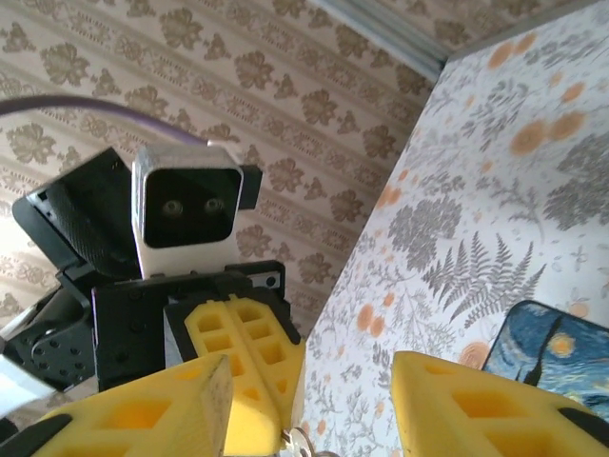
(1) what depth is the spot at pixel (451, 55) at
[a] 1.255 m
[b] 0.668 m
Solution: b
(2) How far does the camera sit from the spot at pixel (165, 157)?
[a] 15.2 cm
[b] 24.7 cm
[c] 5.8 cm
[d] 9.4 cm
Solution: a
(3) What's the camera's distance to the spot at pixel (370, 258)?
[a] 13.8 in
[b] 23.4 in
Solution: b
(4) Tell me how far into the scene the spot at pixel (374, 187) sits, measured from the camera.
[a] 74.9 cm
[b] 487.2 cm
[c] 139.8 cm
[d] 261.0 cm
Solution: a
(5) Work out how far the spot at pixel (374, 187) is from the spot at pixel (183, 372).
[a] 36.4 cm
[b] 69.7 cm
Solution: b
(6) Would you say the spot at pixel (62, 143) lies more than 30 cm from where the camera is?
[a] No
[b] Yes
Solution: b
